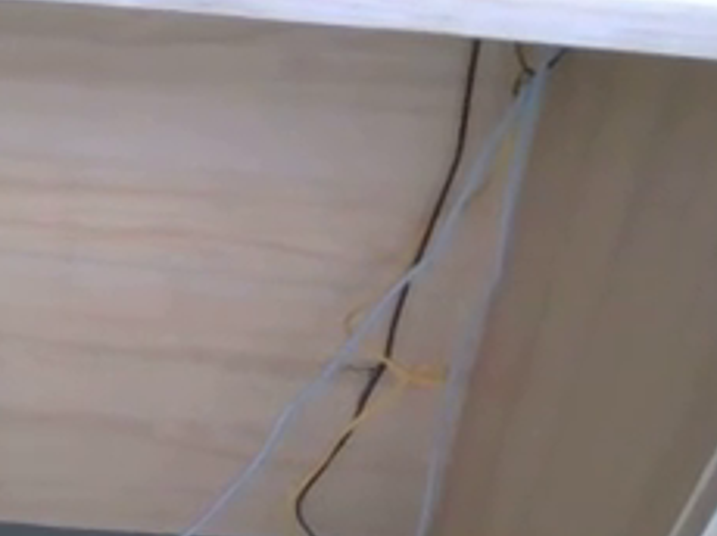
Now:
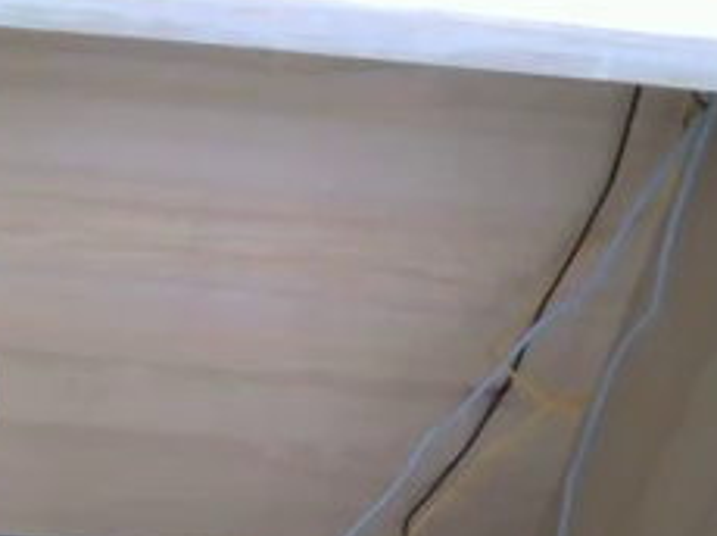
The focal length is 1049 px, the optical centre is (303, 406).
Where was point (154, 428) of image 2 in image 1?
[41, 405]
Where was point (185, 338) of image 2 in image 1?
[61, 313]
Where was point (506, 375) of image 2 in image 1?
[381, 351]
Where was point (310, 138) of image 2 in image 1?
[158, 111]
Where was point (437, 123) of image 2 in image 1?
[282, 95]
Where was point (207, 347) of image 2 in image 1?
[84, 323]
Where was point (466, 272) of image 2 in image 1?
[328, 247]
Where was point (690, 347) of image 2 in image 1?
[529, 318]
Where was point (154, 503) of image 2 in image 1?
[51, 481]
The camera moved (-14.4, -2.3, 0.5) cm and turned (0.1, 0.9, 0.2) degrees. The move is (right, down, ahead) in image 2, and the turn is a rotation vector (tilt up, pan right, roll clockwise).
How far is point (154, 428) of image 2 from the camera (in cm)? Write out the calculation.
Same point in image 1: (41, 405)
Lens distortion: small
Without the rotation = (41, 405) rotated by (-0.1, -0.9, -0.2) degrees = (23, 408)
Disparity in x = 23 - 154 = -131 px
Pixels from centre = 23 - 303 = -280 px
Depth = (focal length · move right - pixels from centre · move ahead) / disparity = (1049 · (-14.4) - (-280) · 0.5) / (-131) = (-15105.6 - (-140)) / (-131) = -14965.6 / (-131) = 114.2 cm
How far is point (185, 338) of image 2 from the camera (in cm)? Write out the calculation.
Same point in image 1: (61, 313)
Lens distortion: small
Without the rotation = (61, 313) rotated by (-0.1, -0.9, -0.2) degrees = (43, 315)
Disparity in x = 43 - 185 = -142 px
Pixels from centre = 43 - 303 = -260 px
Depth = (focal length · move right - pixels from centre · move ahead) / disparity = (1049 · (-14.4) - (-260) · 0.5) / (-142) = (-15105.6 - (-130)) / (-142) = -14975.6 / (-142) = 105.5 cm
